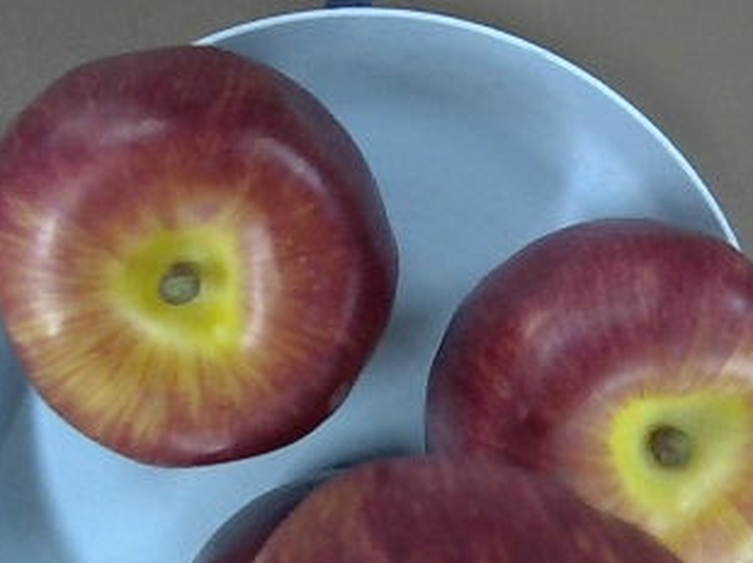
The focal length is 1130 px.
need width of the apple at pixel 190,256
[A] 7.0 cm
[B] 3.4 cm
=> A
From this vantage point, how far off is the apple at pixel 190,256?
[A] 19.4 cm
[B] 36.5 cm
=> A
